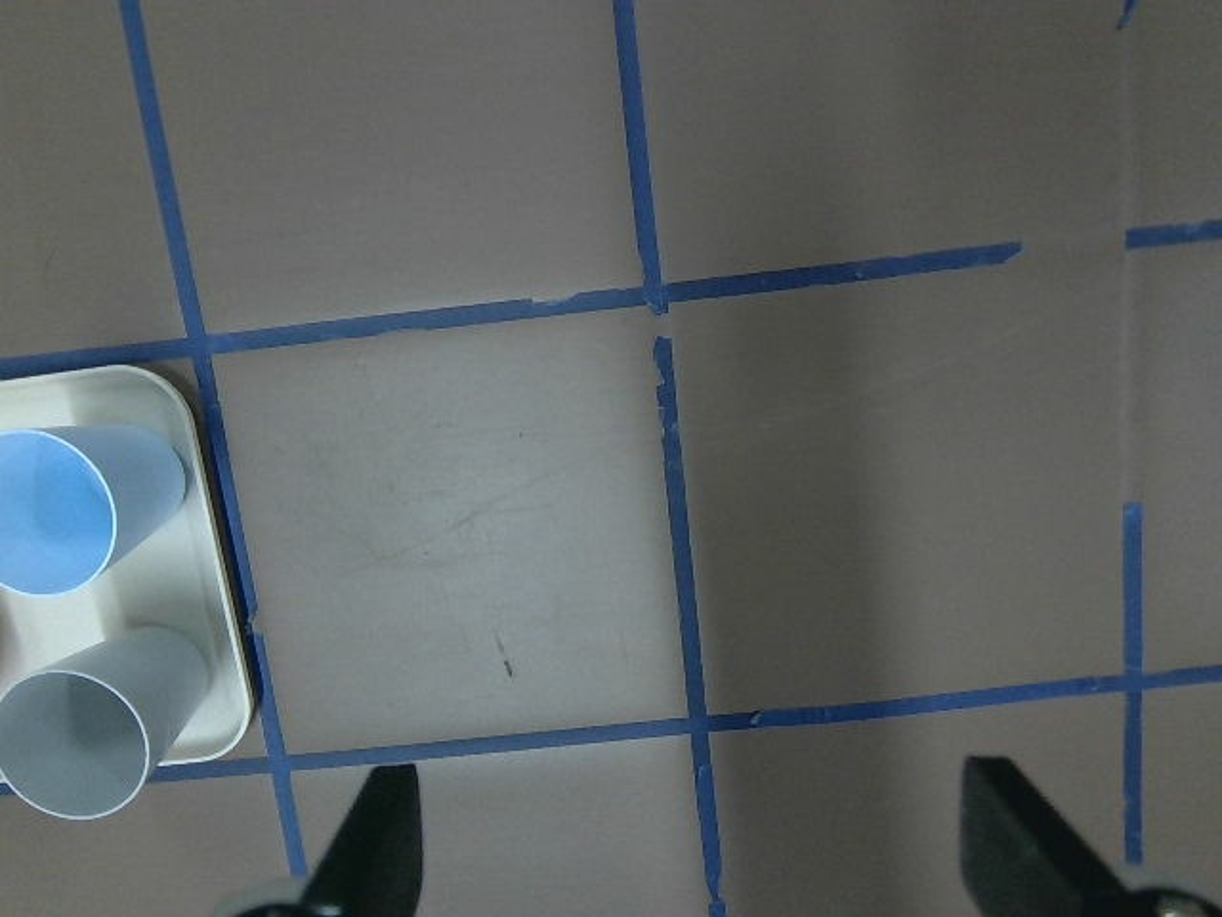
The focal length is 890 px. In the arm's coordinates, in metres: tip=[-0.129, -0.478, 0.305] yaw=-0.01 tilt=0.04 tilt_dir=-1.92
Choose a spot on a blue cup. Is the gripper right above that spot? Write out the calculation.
Blue cup: at (79, 512)
Spot straight below the gripper: (651, 481)
Error right in the picture ≈ -0.296 m
Error up in the picture ≈ -0.008 m
Picture right, in the arm's axes = (cos(yaw), sin(yaw)) = (cos(-0.01), sin(-0.01)) = (1.000, -0.010)
Picture up, in the arm's axes = (-sin(yaw), cos(yaw)) = (0.010, 1.000)
Move = error right × picture right + error up × picture up = -0.296 × (1.000, -0.010) + (-0.008) × (0.010, 1.000) = (-0.296, -0.005) m
Target = tip + move = (-0.129, -0.478) + (-0.296, -0.005) = (-0.425, -0.483) m
Distance to move = √((-0.296)² + (-0.005)²) = 0.296 m
Lined up (within 0.02 m)? 0.296 ≥ 0.02, so no
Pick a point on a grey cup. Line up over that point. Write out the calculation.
Grey cup: at (86, 730)
Spot straight below the gripper: (651, 481)
Error right in the picture ≈ -0.299 m
Error up in the picture ≈ -0.123 m
Picture right, in the arm's axes = (cos(yaw), sin(yaw)) = (cos(-0.01), sin(-0.01)) = (1.000, -0.010)
Picture up, in the arm's axes = (-sin(yaw), cos(yaw)) = (0.010, 1.000)
Move = error right × picture right + error up × picture up = -0.299 × (1.000, -0.010) + (-0.123) × (0.010, 1.000) = (-0.300, -0.120) m
Target = tip + move = (-0.129, -0.478) + (-0.300, -0.120) = (-0.429, -0.598) m
Distance to move = √((-0.300)² + (-0.120)²) = 0.323 m
Lined up before the move (within 0.02 m)? 0.323 ≥ 0.02, so no
